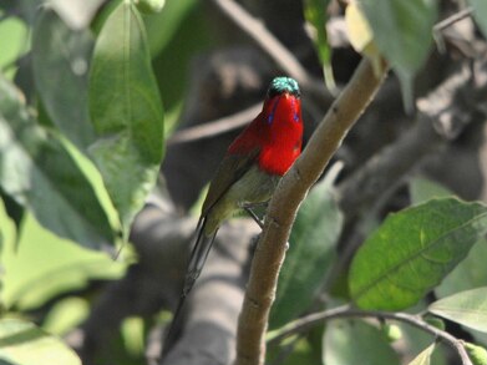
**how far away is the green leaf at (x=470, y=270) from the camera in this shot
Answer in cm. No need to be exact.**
74 cm

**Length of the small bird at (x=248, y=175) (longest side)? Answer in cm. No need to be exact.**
12 cm

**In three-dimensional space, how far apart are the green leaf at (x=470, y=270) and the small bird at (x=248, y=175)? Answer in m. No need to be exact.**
0.10 m

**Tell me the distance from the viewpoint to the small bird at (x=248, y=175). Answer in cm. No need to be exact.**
73 cm

